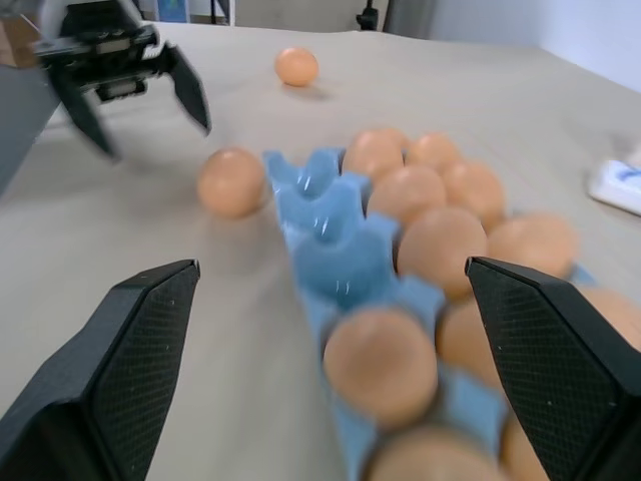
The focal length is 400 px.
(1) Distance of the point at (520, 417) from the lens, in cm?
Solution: 8.0 centimetres.
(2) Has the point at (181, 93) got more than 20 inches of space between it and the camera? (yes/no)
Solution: No.
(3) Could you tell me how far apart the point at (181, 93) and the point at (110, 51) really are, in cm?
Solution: 5.2 centimetres.
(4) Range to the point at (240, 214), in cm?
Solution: 26.7 centimetres.
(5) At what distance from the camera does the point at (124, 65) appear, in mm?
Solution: 274 millimetres.
